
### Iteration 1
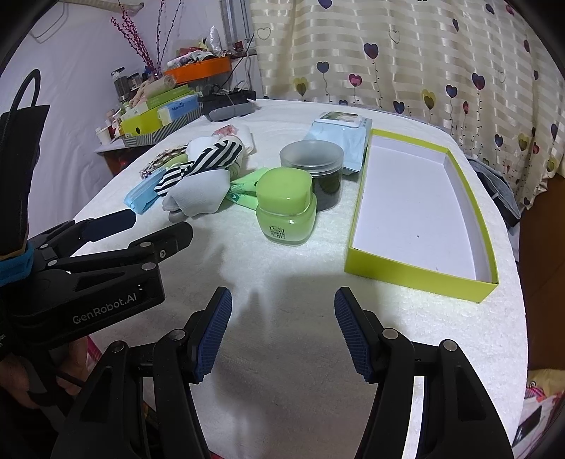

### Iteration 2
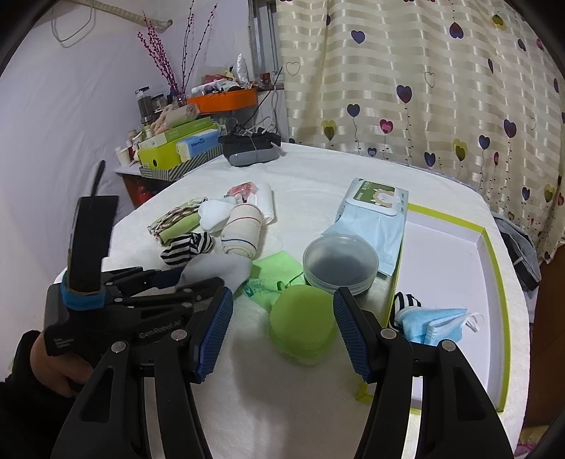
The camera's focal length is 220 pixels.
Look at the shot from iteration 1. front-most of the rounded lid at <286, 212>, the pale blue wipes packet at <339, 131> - The rounded lid
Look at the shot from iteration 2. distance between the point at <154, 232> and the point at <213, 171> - 0.286 metres
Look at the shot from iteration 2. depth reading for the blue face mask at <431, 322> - 0.132 metres
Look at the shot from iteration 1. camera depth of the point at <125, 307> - 0.074 metres
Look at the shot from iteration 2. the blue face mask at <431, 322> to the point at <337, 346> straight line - 0.088 metres
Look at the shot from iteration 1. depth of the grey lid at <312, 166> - 0.198 metres
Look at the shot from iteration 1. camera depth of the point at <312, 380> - 0.126 metres
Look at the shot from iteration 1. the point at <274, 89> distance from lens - 0.644 metres
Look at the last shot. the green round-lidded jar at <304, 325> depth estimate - 0.143 metres
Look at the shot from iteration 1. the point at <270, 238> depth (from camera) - 0.218 metres
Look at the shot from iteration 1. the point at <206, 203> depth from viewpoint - 0.235 metres
